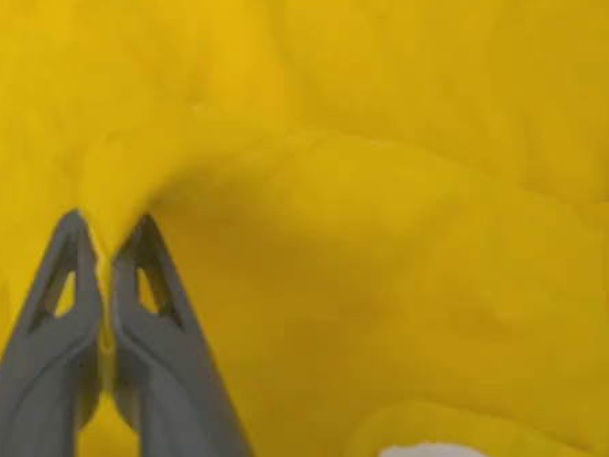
Question: The garment at (351, 0) is how far from the camera? (in cm) Tell me briefly.
Answer: Depth: 20.7 centimetres.

Question: Compared with the point at (457, 116), is the point at (19, 158) farther from the camera? (yes/no)
Answer: no

Question: Tell me if the point at (354, 302) is farther away than the point at (180, 328). (yes/no)
Answer: yes

Question: Please verify whether the lens is less than 30 centimetres from the point at (581, 280). (yes/no)
Answer: yes

